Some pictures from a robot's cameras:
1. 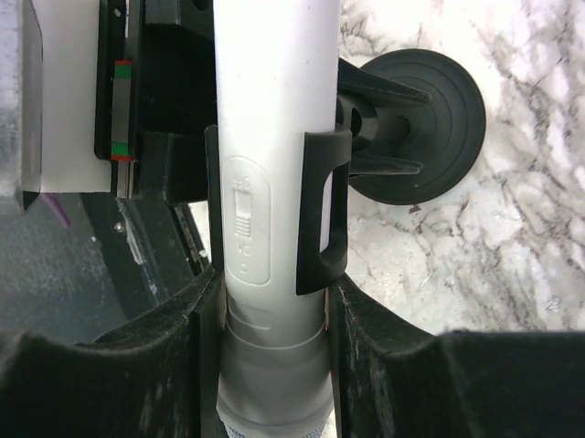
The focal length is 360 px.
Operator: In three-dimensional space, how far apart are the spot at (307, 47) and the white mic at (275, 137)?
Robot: About 23mm
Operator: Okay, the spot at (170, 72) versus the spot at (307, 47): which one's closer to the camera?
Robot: The spot at (307, 47)
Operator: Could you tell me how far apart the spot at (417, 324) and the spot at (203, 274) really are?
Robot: About 224mm
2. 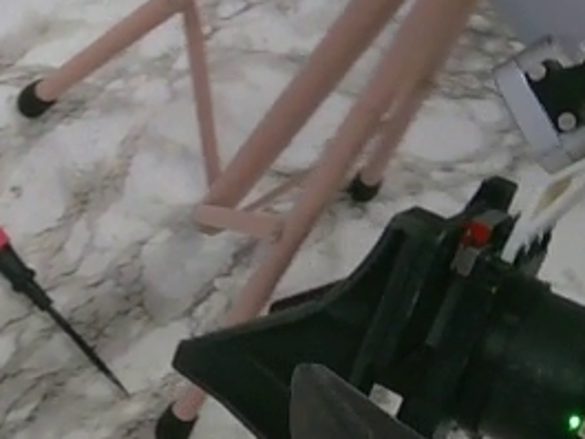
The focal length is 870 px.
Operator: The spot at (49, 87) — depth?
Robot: About 500mm
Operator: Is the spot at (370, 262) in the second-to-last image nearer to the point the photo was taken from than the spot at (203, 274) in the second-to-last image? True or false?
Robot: False
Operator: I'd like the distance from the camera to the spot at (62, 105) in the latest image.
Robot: About 541mm
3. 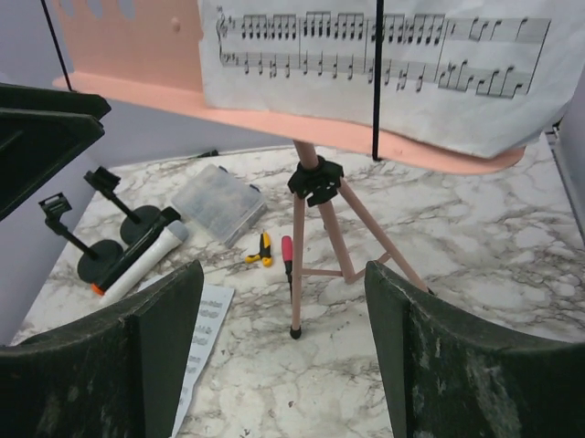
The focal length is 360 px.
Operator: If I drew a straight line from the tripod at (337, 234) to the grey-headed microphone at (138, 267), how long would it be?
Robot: About 472mm
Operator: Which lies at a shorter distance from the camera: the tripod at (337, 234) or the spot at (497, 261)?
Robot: The tripod at (337, 234)
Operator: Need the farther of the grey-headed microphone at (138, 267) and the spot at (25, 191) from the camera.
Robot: The grey-headed microphone at (138, 267)
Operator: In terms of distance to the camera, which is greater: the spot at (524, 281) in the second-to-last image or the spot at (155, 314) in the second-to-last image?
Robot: The spot at (155, 314) in the second-to-last image
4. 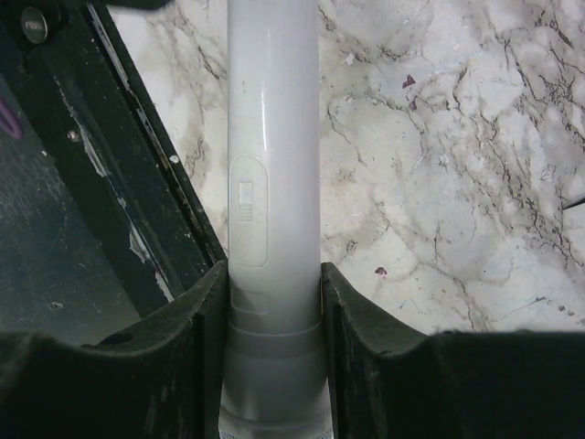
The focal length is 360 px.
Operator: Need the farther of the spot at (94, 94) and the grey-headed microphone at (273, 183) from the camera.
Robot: The spot at (94, 94)
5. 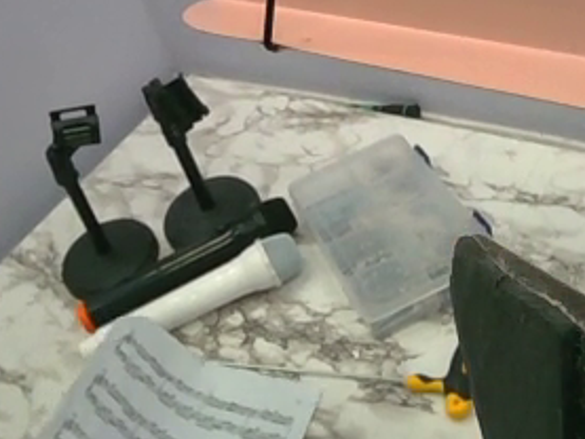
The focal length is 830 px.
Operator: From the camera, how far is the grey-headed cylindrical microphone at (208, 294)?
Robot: About 809mm
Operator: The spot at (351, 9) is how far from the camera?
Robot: About 289mm
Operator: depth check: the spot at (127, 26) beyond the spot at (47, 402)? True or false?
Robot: True
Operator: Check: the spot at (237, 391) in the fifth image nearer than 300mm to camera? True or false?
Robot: False
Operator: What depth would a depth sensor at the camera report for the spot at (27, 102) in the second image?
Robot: About 515mm
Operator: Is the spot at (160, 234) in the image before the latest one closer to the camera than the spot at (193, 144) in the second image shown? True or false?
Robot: True
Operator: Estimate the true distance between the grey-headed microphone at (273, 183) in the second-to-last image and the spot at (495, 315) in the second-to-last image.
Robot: About 260mm
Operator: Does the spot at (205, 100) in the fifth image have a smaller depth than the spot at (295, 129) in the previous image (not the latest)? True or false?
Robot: False
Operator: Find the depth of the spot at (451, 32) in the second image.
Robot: About 334mm
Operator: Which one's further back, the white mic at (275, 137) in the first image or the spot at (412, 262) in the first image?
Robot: The spot at (412, 262) in the first image
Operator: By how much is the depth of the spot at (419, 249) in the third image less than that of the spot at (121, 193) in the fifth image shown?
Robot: 366mm
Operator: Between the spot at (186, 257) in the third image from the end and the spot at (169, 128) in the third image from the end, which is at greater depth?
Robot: The spot at (169, 128) in the third image from the end
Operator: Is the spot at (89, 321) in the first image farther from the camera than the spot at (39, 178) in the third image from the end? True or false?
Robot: True
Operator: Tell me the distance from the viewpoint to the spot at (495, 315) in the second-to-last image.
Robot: About 291mm
